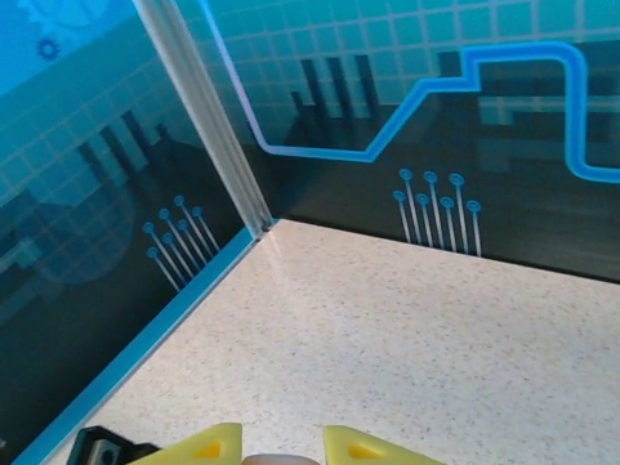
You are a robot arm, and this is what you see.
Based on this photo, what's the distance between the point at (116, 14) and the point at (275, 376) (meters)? 0.560 m.
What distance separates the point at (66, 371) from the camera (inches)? 29.3 in.
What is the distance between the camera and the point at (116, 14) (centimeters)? 72.6 cm.
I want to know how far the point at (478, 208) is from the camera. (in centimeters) 67.2 cm.
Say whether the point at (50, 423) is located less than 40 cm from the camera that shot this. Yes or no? No.
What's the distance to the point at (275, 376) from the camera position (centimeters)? 66.1 cm.
